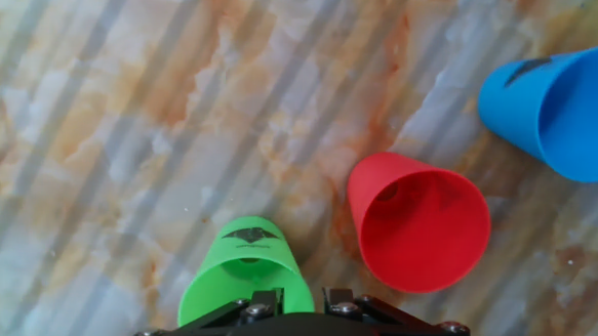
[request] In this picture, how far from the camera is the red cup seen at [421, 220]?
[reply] 0.323m.
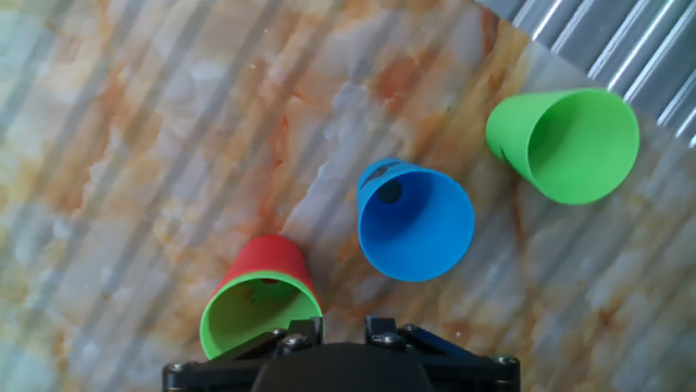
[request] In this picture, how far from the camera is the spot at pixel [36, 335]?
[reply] 0.396m.
